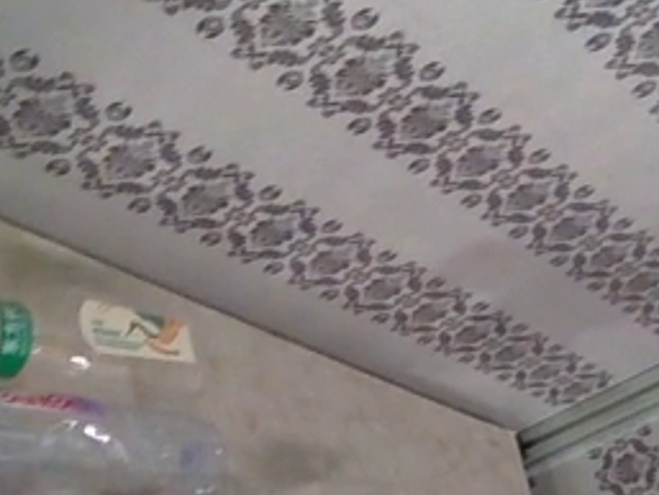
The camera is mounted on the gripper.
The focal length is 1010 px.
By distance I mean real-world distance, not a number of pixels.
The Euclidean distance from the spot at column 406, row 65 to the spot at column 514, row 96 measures 7.8 cm.
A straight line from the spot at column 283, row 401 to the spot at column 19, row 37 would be 31.5 cm long.
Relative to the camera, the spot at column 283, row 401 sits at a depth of 71.9 cm.
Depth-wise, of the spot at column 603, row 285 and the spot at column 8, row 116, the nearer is the spot at column 8, row 116.
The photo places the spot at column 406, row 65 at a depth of 58.4 cm.
